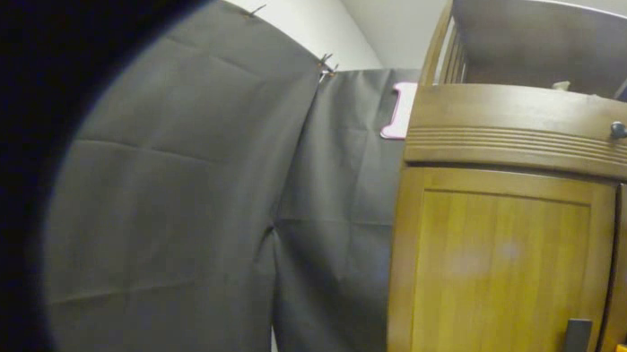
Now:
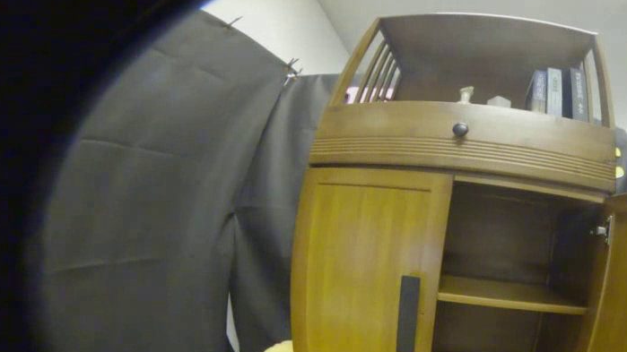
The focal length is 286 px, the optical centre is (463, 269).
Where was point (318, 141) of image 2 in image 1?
[418, 135]
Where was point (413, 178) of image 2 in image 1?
[565, 188]
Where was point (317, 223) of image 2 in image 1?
[430, 245]
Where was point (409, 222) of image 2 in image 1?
[568, 245]
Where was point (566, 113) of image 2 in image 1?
out of view
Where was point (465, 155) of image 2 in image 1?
[626, 162]
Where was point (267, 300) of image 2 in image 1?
[321, 330]
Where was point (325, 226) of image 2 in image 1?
[443, 249]
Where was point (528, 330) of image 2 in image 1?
out of view
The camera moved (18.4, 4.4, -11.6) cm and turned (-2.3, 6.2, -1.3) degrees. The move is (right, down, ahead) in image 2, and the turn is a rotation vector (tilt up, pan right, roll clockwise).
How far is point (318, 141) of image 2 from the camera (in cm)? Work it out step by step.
Same point in image 1: (418, 135)
Lens distortion: too large to triangulate
Depth by eye ≈ 45.4 cm
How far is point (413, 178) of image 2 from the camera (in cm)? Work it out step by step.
Same point in image 1: (565, 188)
Lens distortion: too large to triangulate
Depth by eye ≈ 45.9 cm
